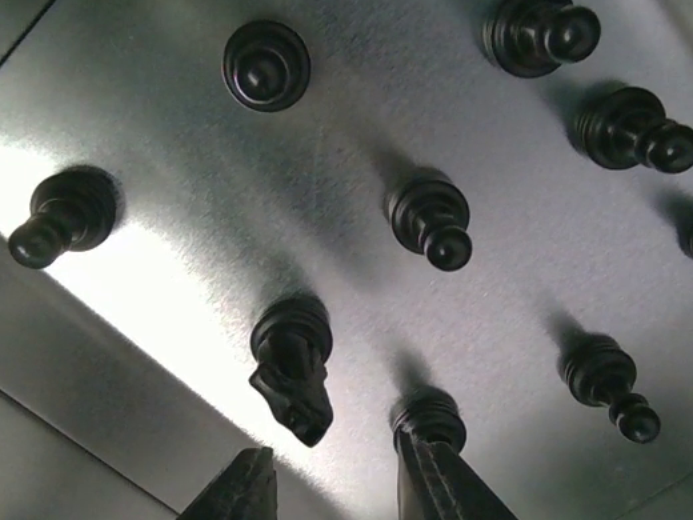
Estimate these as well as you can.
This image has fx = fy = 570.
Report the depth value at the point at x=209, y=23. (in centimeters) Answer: 10.3 centimetres.
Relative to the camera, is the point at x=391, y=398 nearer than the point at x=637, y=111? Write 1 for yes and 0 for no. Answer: 0
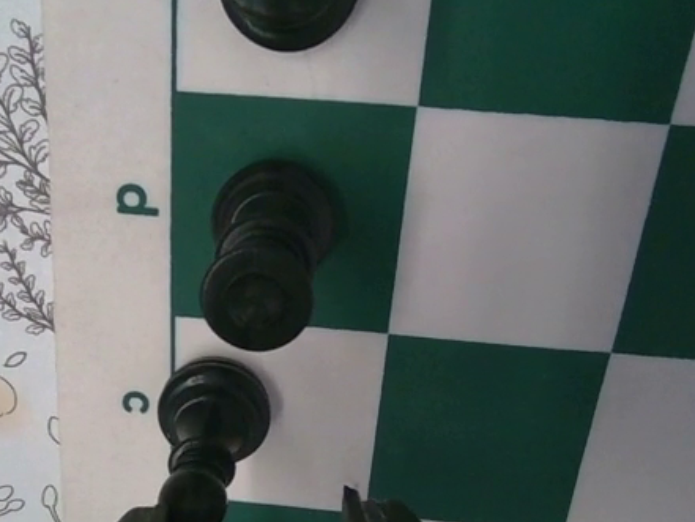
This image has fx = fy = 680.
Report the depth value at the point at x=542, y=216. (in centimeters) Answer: 11.1 centimetres.
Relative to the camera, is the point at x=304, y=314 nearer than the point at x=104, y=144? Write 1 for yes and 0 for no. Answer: 1
